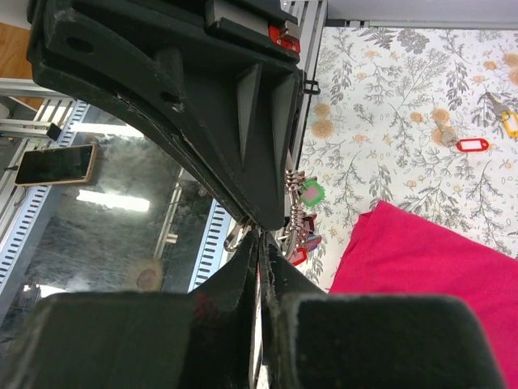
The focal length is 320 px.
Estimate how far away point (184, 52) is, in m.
0.120
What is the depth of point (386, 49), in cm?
61.2
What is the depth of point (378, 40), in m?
0.623
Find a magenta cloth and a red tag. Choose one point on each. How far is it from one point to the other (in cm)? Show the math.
Magenta cloth: at (398, 253), depth ≈ 44.7 cm
Red tag: at (477, 143), depth ≈ 51.1 cm
Difference across the image ≈ 23.0 cm
Depth difference = 51.1 - 44.7 = 6.4 cm
Distance = sqrt(difference across the image^2 + depth difference^2) = sqrt(23.0^2 + 6.4^2) = 23.9 cm
